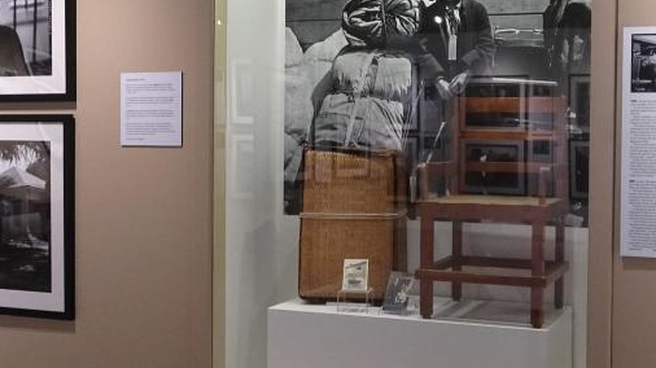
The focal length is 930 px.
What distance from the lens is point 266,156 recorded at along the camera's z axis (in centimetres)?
405

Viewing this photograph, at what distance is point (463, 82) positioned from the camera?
3619 mm

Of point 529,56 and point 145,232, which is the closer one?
point 529,56

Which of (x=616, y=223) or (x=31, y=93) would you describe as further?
(x=31, y=93)

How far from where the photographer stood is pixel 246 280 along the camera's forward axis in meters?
4.09

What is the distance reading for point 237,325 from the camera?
4.08 metres

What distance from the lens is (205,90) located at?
13.2ft

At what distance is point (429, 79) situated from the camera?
12.1ft

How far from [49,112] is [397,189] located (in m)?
1.69

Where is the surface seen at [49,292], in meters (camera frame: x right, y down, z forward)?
(-1.24, 0.49, 4.42)

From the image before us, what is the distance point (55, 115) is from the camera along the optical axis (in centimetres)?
436

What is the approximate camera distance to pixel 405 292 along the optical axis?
12.3 ft

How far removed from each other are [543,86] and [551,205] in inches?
17.8

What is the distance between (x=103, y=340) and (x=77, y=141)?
0.89m

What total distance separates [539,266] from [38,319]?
7.73ft

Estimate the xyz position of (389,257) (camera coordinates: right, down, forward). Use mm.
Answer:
(252, 297, 3803)

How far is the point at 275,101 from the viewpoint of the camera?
4014 millimetres

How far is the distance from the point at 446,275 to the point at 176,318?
4.02 ft

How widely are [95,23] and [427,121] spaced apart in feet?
5.25

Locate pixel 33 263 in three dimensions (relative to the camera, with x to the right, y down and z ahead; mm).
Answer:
(-1333, 360, 4468)

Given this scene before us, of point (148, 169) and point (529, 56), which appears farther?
point (148, 169)
